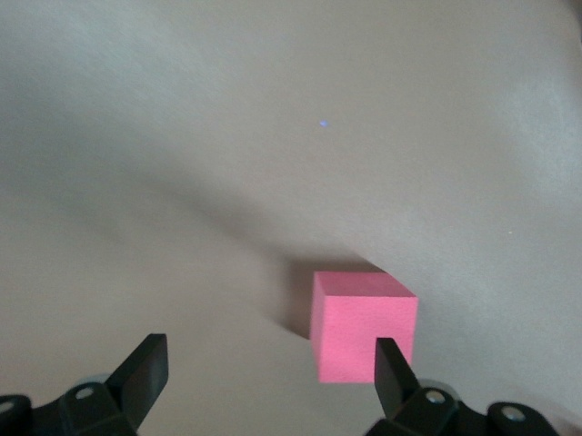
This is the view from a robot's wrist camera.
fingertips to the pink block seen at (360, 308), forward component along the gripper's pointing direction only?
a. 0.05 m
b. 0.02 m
a.
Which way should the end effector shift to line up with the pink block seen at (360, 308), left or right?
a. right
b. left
a.
